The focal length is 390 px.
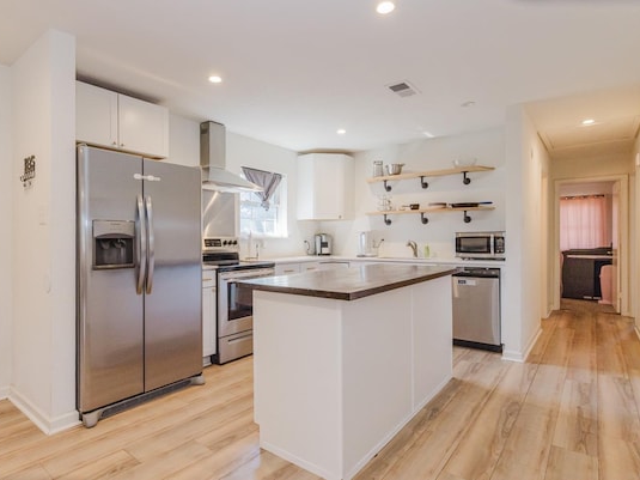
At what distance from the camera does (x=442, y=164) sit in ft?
16.5

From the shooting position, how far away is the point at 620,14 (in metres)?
2.28

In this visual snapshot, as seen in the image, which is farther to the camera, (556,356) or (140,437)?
(556,356)

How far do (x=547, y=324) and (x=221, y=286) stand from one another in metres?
4.43

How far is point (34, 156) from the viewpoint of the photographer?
2522 millimetres

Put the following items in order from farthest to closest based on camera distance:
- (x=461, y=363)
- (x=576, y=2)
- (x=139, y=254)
(x=461, y=363) → (x=139, y=254) → (x=576, y=2)

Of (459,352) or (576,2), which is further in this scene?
(459,352)

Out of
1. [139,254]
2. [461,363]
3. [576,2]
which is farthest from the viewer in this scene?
[461,363]

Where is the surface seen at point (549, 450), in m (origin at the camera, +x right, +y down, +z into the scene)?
(1.25, 1.15, 2.16)

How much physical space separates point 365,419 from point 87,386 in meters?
1.73

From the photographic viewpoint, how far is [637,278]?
5.41 m

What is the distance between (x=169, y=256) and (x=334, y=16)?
1.95m

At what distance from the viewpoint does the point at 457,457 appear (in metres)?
2.08

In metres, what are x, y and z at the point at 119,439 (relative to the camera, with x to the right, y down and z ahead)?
(-1.17, 1.17, 2.23)

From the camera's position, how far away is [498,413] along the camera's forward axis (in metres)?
2.62

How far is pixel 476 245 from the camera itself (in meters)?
4.42

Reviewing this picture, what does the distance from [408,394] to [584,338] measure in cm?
330

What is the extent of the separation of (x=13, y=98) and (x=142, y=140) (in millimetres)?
907

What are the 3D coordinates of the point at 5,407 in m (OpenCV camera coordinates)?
(-2.20, 1.17, 2.64)

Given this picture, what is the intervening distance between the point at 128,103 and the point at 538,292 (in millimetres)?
5087

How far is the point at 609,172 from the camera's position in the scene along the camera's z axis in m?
5.93

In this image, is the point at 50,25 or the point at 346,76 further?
the point at 346,76

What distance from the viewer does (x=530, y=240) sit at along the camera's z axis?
13.8 ft
